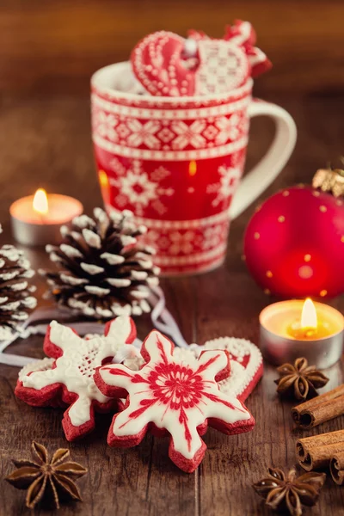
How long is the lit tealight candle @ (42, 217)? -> 4.2 cm
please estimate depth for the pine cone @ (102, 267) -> 61.0 cm
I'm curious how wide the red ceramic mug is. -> 9.9 cm
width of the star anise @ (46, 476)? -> 3.4 cm
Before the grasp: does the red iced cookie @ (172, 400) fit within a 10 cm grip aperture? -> Yes
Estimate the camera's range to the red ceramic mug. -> 63.6 cm
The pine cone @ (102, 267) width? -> 6.0 cm
